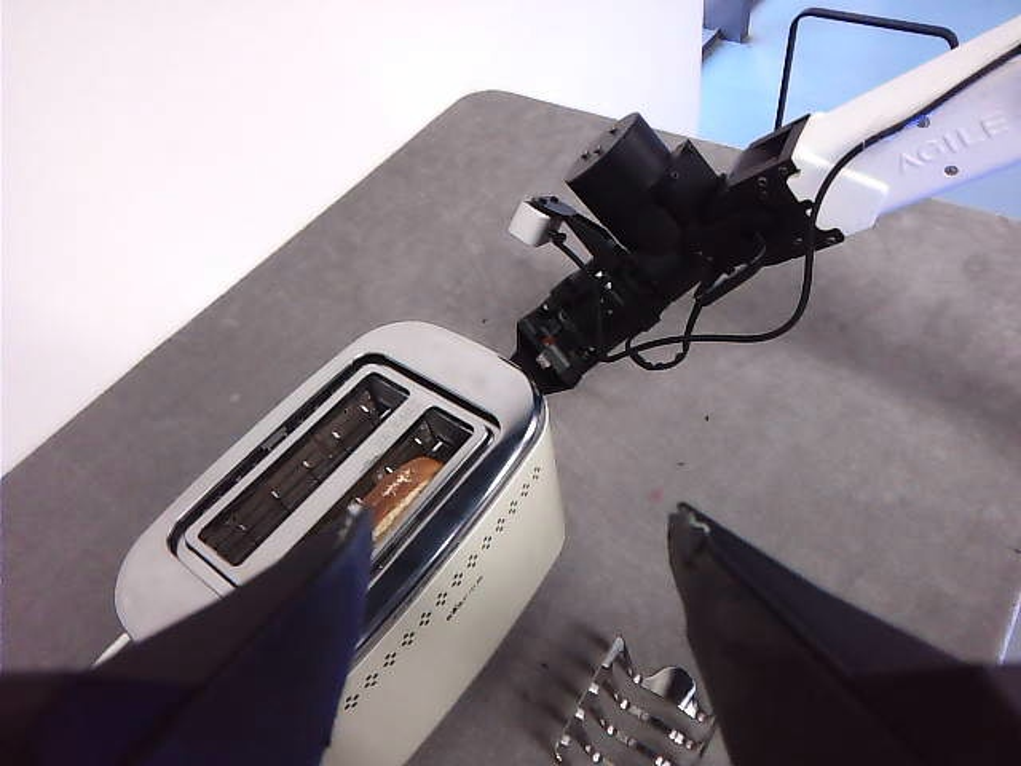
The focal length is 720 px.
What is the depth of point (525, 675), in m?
0.512
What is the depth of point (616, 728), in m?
0.479
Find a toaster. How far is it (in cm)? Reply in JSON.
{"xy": [412, 394], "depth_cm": 45.3}
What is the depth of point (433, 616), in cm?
39.9
